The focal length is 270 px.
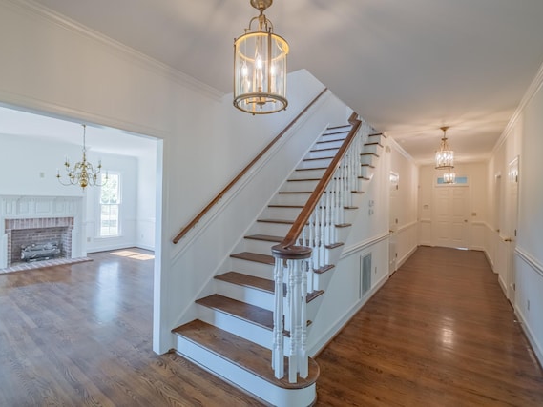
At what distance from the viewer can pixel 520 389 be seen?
6.95 feet

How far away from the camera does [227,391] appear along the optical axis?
2058mm

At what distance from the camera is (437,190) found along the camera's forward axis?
8.76 meters

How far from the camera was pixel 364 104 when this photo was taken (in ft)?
10.6

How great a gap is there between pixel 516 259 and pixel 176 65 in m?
4.70

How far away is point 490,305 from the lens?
151 inches

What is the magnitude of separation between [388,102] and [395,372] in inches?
109

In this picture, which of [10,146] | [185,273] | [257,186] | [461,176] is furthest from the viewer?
[461,176]

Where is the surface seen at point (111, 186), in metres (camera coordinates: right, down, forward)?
(-4.61, -0.49, 7.69)

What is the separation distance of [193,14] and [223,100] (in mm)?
1380

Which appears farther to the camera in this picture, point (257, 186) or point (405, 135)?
point (405, 135)

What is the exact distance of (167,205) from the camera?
8.18 ft

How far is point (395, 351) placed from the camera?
263 centimetres

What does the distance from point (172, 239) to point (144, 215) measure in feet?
20.3

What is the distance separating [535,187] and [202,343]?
350 cm

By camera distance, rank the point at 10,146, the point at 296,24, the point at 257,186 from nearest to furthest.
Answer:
the point at 296,24
the point at 257,186
the point at 10,146

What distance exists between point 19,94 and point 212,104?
164cm

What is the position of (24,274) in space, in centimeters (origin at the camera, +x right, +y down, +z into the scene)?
(-481, 138, 520)

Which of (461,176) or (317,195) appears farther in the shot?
(461,176)

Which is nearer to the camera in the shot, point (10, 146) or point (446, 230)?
point (10, 146)

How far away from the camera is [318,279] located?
247cm

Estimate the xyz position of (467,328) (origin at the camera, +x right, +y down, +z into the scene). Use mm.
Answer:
(2272, 1455, 3133)

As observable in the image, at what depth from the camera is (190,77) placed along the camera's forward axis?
2.60 m
